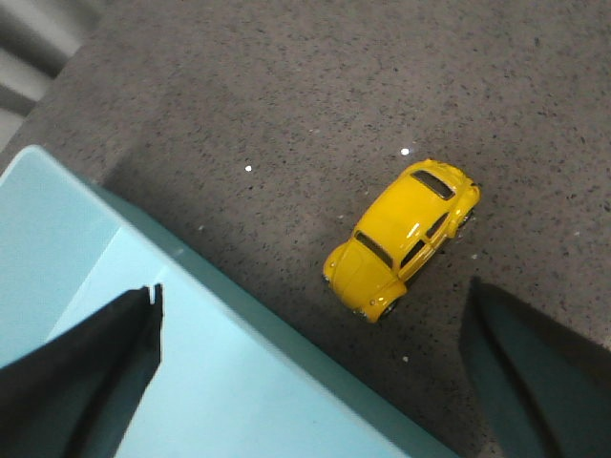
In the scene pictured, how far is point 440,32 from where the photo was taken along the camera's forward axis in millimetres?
333

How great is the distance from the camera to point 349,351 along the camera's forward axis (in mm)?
285

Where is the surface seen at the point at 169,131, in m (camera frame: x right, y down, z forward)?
(-0.115, -0.066, 0.397)

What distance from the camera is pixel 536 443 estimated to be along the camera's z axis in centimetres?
8.0

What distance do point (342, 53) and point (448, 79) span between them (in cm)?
8.4

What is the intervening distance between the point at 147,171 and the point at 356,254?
0.218 metres

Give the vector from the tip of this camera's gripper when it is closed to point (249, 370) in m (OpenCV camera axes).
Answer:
(-0.035, 0.066, 0.176)

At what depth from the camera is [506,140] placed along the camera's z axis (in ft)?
0.957

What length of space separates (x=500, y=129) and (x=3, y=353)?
0.379 m

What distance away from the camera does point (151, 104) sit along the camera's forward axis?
414 mm

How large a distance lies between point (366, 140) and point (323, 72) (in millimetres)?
71

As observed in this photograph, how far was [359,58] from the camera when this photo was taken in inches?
13.81

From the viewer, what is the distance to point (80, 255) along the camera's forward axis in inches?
14.04

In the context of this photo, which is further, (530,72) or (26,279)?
(26,279)

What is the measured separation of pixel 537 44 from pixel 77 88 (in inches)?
15.63

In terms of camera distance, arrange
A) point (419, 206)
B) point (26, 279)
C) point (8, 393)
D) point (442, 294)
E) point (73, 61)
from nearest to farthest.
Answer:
point (8, 393)
point (419, 206)
point (442, 294)
point (26, 279)
point (73, 61)

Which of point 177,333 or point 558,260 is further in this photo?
point 177,333

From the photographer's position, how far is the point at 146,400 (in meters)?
0.312

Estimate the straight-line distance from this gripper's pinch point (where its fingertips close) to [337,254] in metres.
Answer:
0.151

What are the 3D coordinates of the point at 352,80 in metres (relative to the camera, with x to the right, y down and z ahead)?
(0.034, -0.095, 0.346)

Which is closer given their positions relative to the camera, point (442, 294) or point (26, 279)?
point (442, 294)

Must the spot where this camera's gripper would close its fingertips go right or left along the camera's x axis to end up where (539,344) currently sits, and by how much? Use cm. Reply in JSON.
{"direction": "right", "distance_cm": 4.3}

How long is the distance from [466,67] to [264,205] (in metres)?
0.167

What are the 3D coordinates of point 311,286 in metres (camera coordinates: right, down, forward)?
(0.004, 0.050, 0.307)

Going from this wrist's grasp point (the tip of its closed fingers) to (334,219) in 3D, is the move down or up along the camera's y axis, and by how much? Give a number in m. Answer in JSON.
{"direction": "up", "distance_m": 0.026}

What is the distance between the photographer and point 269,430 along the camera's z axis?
279 mm

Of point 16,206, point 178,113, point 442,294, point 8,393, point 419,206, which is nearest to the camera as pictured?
point 8,393
